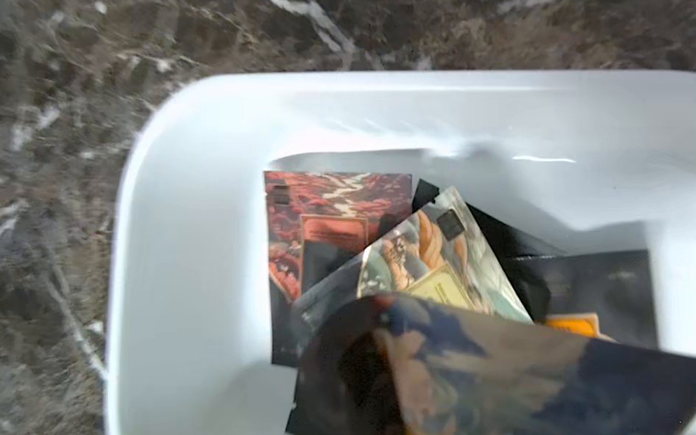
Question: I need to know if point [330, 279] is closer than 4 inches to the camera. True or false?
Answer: false

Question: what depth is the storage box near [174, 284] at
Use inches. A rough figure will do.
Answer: 9 inches

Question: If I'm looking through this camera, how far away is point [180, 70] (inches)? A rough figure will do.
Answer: 12 inches

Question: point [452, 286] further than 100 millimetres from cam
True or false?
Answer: true

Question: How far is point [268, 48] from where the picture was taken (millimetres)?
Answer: 266 millimetres

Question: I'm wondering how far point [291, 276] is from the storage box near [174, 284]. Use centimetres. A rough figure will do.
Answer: 5 centimetres

